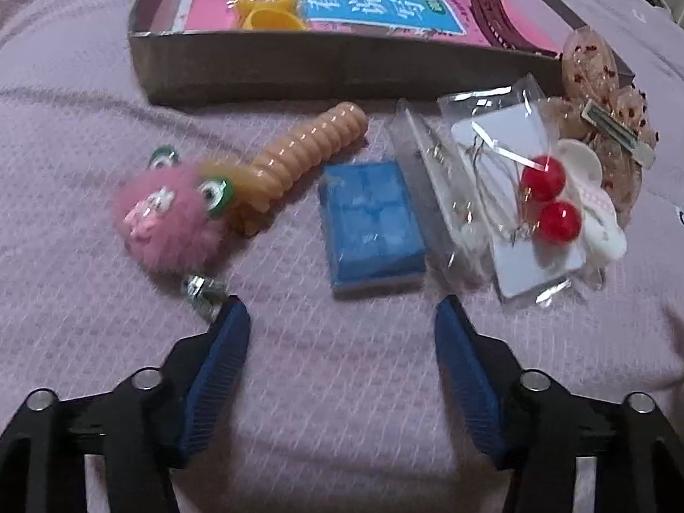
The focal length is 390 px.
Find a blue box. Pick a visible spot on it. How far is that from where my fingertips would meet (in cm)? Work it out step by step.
Where the fingertips would meet: at (338, 312), depth ~ 13.1 cm
Blue box: at (369, 222), depth ~ 12.6 cm
Forward = object depth - fingertip depth = 12.6 - 13.1 = -0.5 cm
Right of the fingertips ~ 1.0 cm
Down from the fingertips ~ -3.1 cm
Distance = sqrt(forward**2 + right**2 + down**2) = sqrt((-0.5)**2 + 1.0**2 + (-3.1)**2) = 3.3 cm
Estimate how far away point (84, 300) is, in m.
0.112
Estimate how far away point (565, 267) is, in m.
0.134
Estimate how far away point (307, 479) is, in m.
0.092
